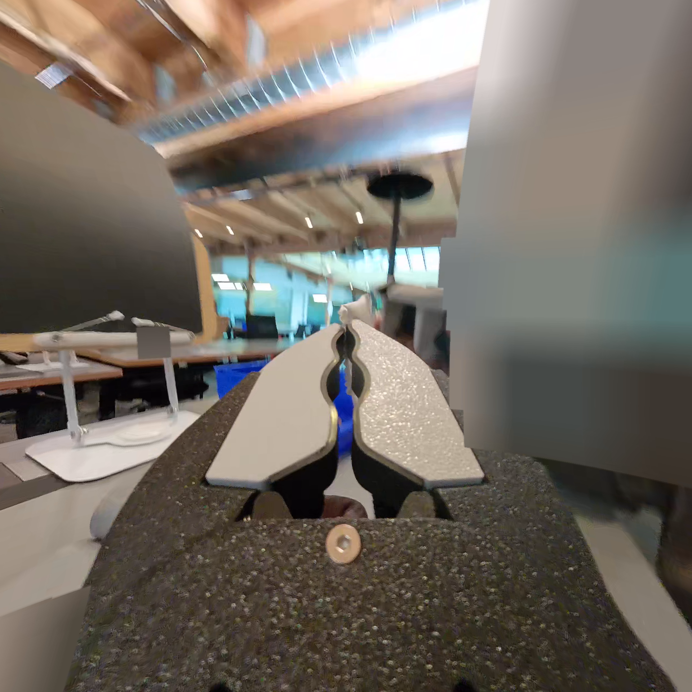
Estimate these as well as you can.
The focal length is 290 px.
Operator: Give an estimate of the distance between the spot at (92, 409) and the spot at (465, 43).
A: 1302 mm
B: 3064 mm
C: 1998 mm
Robot: B
Operator: From the camera, how far is the spot at (232, 391)?
A: 31 mm
B: 87 mm
C: 52 mm
D: 147 mm
Robot: B
Operator: Which is nearer to the camera, would you say: the spot at (119, 257) or the spot at (66, 529)?
A: the spot at (66, 529)
B: the spot at (119, 257)
Robot: A
Operator: The spot at (92, 409) is how far from the camera?
A: 1130 mm
B: 1756 mm
Robot: B
